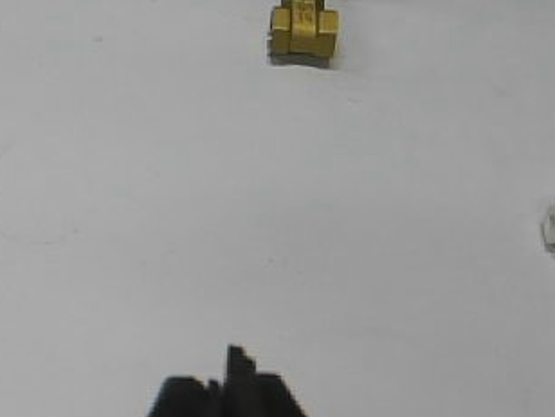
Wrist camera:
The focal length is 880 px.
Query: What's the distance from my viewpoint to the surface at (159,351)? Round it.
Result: 36 cm.
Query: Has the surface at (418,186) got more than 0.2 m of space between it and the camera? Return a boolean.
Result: True
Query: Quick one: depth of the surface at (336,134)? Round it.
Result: 44 cm.
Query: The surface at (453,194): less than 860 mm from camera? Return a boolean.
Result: True
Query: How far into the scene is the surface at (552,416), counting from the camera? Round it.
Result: 36 cm.
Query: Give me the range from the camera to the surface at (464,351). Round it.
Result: 38 cm.
